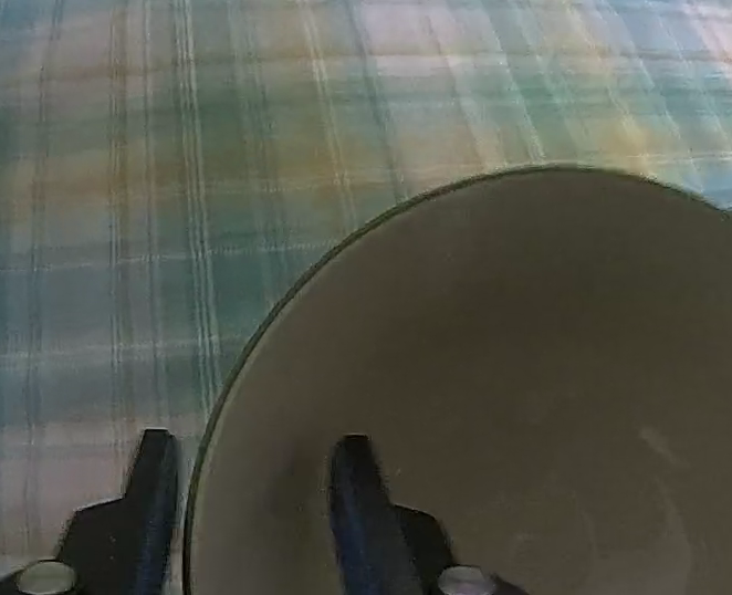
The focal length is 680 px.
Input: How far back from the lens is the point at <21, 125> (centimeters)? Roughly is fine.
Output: approx. 23cm
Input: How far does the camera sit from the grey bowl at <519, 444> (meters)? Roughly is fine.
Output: approx. 0.13m
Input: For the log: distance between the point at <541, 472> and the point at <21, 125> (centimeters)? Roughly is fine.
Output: approx. 21cm
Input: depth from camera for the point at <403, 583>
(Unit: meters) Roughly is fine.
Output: approx. 0.08m
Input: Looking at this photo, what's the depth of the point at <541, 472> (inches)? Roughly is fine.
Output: approx. 5in
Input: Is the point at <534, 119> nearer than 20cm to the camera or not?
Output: no
